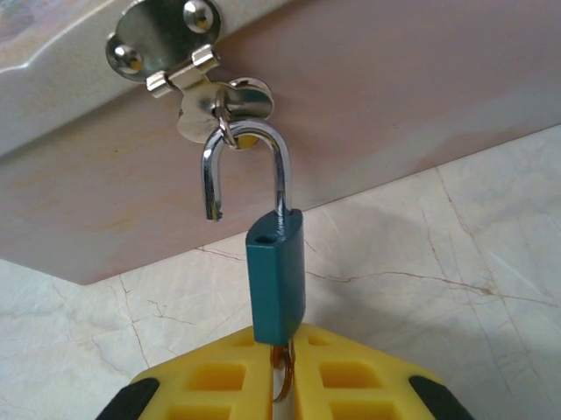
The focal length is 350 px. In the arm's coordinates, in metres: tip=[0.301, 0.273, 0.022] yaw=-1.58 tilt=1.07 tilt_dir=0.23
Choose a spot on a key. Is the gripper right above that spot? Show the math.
Key: at (281, 374)
Where the gripper would land: (281, 340)
Error right in the picture: about -0.001 m
Error up in the picture: about -0.008 m
Picture right, in the arm's axes = (cos(yaw), sin(yaw)) = (cos(-1.58), sin(-1.58)) = (-0.009, -1.000)
Picture up, in the arm's axes = (-sin(yaw), cos(yaw)) = (1.000, -0.009)
Move = error right * picture right + error up * picture up = -0.001 * (-0.009, -1.000) + (-0.008) * (1.000, -0.009) = (-0.008, 0.001) m
Goal = tip + move = (0.301, 0.273) + (-0.008, 0.001) = (0.293, 0.274) m
Length of the move = sqrt((-0.008)^2 + 0.001^2) = 0.008 m
Lined up (within 0.02 m)? 0.008 < 0.02, so yes
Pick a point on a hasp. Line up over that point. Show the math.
Hasp: at (166, 44)
Where the gripper would land: (281, 340)
Error right in the picture: about 0.007 m, after correcting for the viewing angle (in raw pixels, the point is left of the landing spot)
Error up in the picture: about 0.039 m
Picture right, in the arm's axes = (cos(yaw), sin(yaw)) = (cos(-1.58), sin(-1.58)) = (-0.009, -1.000)
Picture up, in the arm's axes = (-sin(yaw), cos(yaw)) = (1.000, -0.009)
Move = error right * picture right + error up * picture up = 0.007 * (-0.009, -1.000) + 0.039 * (1.000, -0.009) = (0.039, -0.007) m
Goal = tip + move = (0.301, 0.273) + (0.039, -0.007) = (0.340, 0.266) m
Length of the move = sqrt(0.039^2 + (-0.007)^2) = 0.040 m
Lined up to begin with (within 0.02 m)? 0.040 >= 0.02, so no
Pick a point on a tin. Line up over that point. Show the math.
Tin: at (394, 114)
Where the gripper would land: (281, 340)
Error right in the picture: about 0.042 m
Error up in the picture: about 0.049 m
Picture right, in the arm's axes = (cos(yaw), sin(yaw)) = (cos(-1.58), sin(-1.58)) = (-0.009, -1.000)
Picture up, in the arm's axes = (-sin(yaw), cos(yaw)) = (1.000, -0.009)
Move = error right * picture right + error up * picture up = 0.042 * (-0.009, -1.000) + 0.049 * (1.000, -0.009) = (0.049, -0.042) m
Goal = tip + move = (0.301, 0.273) + (0.049, -0.042) = (0.350, 0.231) m
Length of the move = sqrt(0.049^2 + (-0.042)^2) = 0.065 m
Lined up to begin with (within 0.02 m)? 0.065 >= 0.02, so no
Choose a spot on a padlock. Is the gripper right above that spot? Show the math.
Padlock: at (276, 280)
Where the gripper would land: (281, 340)
Error right in the picture: about 0.011 m
Error up in the picture: about 0.007 m
Picture right, in the arm's axes = (cos(yaw), sin(yaw)) = (cos(-1.58), sin(-1.58)) = (-0.009, -1.000)
Picture up, in the arm's axes = (-sin(yaw), cos(yaw)) = (1.000, -0.009)
Move = error right * picture right + error up * picture up = 0.011 * (-0.009, -1.000) + 0.007 * (1.000, -0.009) = (0.007, -0.011) m
Goal = tip + move = (0.301, 0.273) + (0.007, -0.011) = (0.308, 0.262) m
Length of the move = sqrt(0.007^2 + (-0.011)^2) = 0.013 m
Lined up (within 0.02 m)? 0.013 < 0.02, so yes
